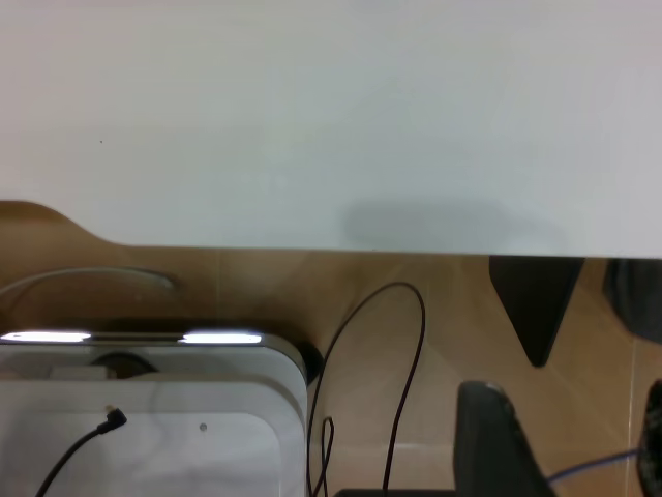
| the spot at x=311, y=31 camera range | 15 inches |
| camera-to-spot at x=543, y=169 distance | 15 inches |
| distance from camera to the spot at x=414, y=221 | 15 inches |
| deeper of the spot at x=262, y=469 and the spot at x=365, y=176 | the spot at x=262, y=469 |
